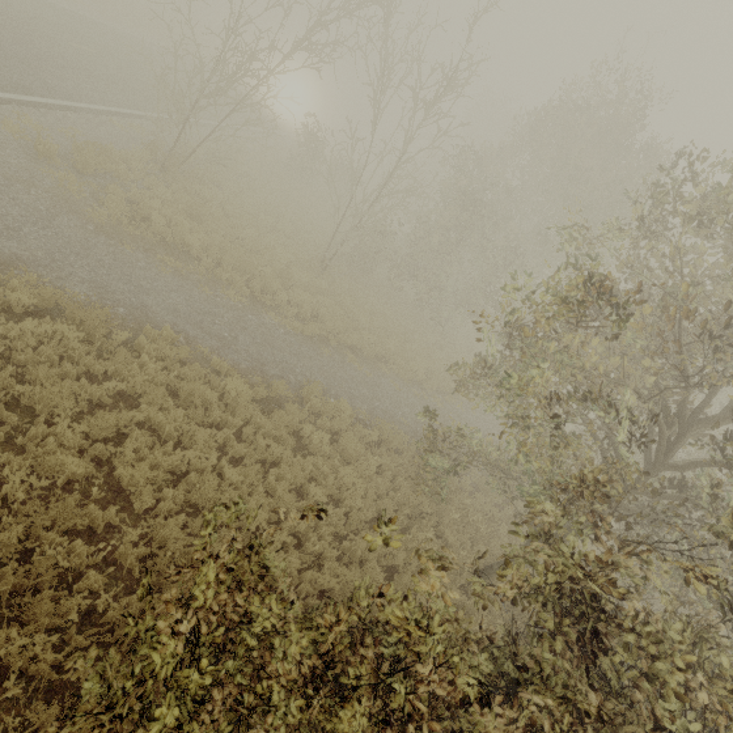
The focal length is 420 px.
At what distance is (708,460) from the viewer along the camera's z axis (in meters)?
8.06

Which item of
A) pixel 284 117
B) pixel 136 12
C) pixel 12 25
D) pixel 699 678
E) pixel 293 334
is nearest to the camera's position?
pixel 699 678

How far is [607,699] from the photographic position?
167 inches

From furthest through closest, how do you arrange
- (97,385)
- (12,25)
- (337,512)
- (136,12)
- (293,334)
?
(136,12) → (12,25) → (293,334) → (337,512) → (97,385)

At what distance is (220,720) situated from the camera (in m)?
3.01

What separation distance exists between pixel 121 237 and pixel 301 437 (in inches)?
288

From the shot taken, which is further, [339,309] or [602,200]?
[602,200]

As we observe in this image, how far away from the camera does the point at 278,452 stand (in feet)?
31.1

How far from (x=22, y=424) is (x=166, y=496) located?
7.94 feet

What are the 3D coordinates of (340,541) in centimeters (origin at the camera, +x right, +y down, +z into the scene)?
(-55, 383, 920)

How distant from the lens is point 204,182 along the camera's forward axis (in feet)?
56.1

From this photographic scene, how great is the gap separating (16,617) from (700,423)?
36.5ft

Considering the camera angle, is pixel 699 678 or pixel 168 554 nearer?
pixel 699 678

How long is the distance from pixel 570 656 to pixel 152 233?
13.9 meters

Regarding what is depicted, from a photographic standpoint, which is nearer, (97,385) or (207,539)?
(207,539)

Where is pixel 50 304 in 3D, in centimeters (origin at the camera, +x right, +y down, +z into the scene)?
(-615, -121, 844)

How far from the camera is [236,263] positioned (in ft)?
46.2

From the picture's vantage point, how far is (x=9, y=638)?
5062mm

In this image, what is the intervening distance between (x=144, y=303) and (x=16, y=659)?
25.0 ft

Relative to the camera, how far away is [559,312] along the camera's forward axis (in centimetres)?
586

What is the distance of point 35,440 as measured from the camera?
6.48 m

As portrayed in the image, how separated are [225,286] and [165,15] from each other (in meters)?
34.0

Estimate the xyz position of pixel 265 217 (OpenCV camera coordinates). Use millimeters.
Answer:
(-4234, -6241, 17826)
